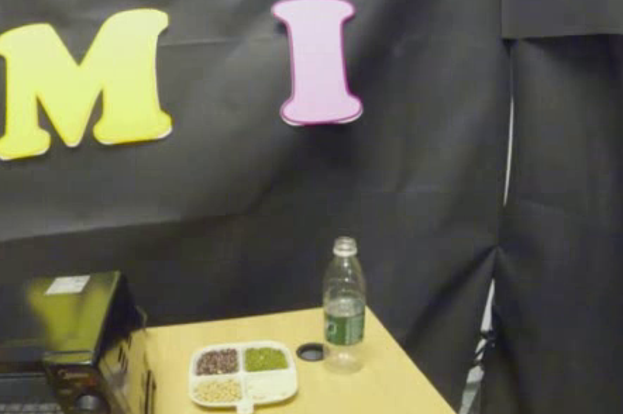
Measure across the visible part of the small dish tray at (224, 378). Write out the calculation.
Actual size ≈ 15.2 cm
Edges: (189, 379), (294, 370)
Size in the image = √((294 - 189)² + (379 - 370)²) = 105 px
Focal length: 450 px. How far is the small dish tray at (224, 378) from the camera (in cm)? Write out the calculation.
Distance = focal length · actual size / size in the image = 450 · 15.2 / 105 = 65.1 cm
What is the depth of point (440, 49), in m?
0.864
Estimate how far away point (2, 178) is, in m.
0.706
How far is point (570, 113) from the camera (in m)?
0.751
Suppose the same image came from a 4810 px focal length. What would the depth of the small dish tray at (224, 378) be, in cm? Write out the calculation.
Distance = focal length · actual size / size in the image = 4810 · 15.2 / 105 = 696.3 cm
